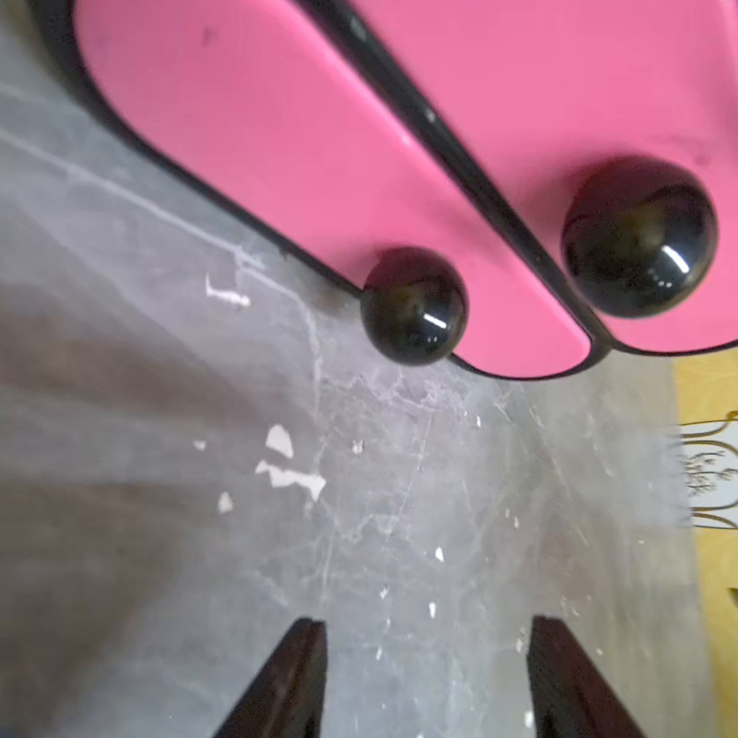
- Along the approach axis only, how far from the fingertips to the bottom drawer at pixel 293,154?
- approximately 5.3 cm
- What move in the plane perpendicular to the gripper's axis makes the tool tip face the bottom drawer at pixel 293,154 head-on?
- 2.8 cm to the left; 7.9 cm up
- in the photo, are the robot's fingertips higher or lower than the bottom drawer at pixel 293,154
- lower
